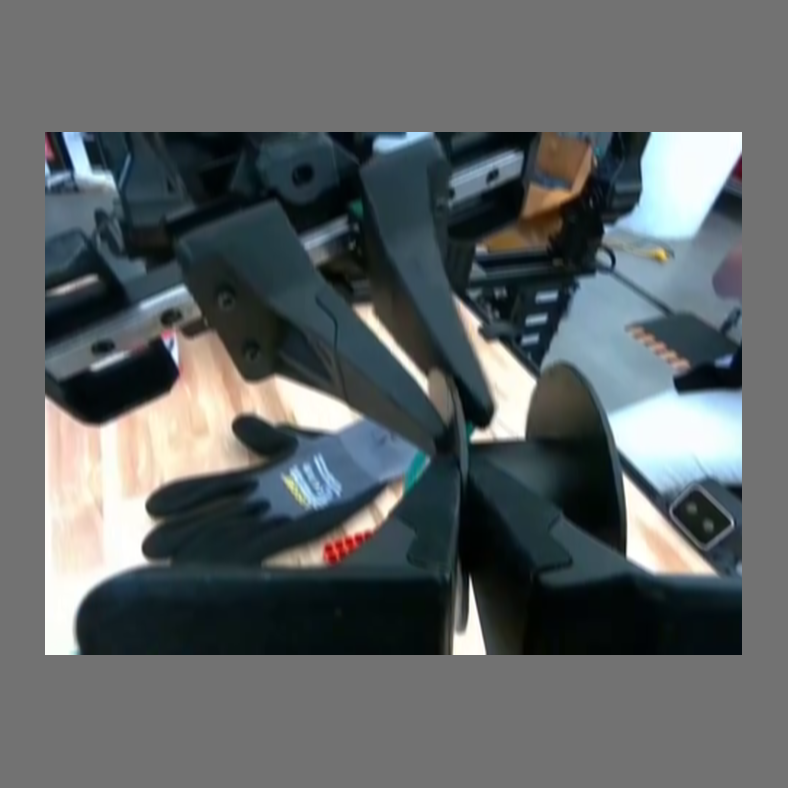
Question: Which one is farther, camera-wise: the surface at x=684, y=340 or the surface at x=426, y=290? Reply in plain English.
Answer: In terms of distance to the camera, between the surface at x=684, y=340 and the surface at x=426, y=290 the larger belongs to the surface at x=684, y=340.

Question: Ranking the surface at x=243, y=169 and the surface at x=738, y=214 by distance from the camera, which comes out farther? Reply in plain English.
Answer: Of the surface at x=243, y=169 and the surface at x=738, y=214, the one farther from the camera is the surface at x=738, y=214.

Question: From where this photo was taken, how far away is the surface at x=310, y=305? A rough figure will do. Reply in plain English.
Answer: The depth at the surface at x=310, y=305 is 124 millimeters.

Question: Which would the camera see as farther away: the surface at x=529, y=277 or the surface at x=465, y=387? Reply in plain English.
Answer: Of the surface at x=529, y=277 and the surface at x=465, y=387, the one sitting further away is the surface at x=529, y=277.

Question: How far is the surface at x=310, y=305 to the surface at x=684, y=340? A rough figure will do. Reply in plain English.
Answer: The straight-line distance between the surface at x=310, y=305 and the surface at x=684, y=340 is 2398 millimeters.

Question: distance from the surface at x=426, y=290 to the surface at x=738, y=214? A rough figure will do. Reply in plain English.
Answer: The surface at x=738, y=214 lies at a distance from the surface at x=426, y=290 of about 4140 millimeters.

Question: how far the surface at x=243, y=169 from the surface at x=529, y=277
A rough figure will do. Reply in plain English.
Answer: The direct distance between the surface at x=243, y=169 and the surface at x=529, y=277 works out to 650 millimeters.

